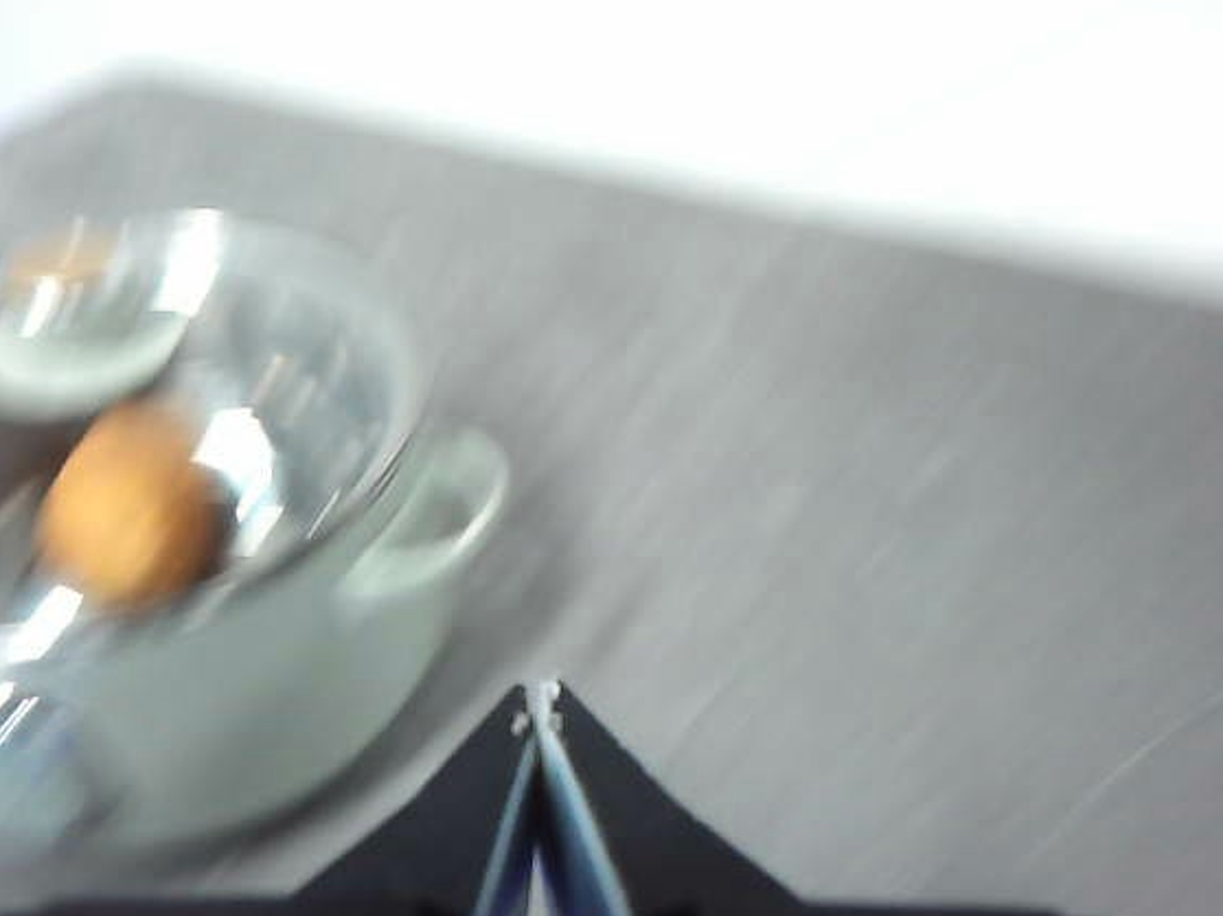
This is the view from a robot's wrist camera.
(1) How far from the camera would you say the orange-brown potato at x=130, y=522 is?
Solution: 38.3 centimetres
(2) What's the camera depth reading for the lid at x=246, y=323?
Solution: 44.0 centimetres
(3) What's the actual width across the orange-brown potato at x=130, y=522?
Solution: 6.7 centimetres
